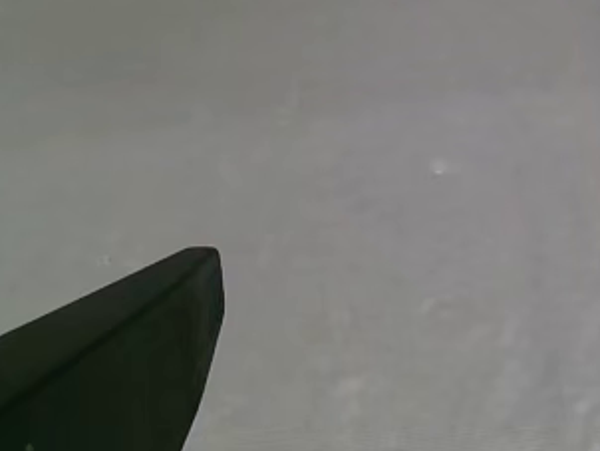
the surface at (368,398) distance to camera: 26 cm
measured depth of the surface at (398,432): 25 cm
the surface at (86,36) camera range: 29 cm
depth reading for the surface at (360,68): 28 cm
point-to-point distance the surface at (360,68)–the surface at (515,430): 13 cm
the surface at (515,430) depth from viewpoint: 25 cm
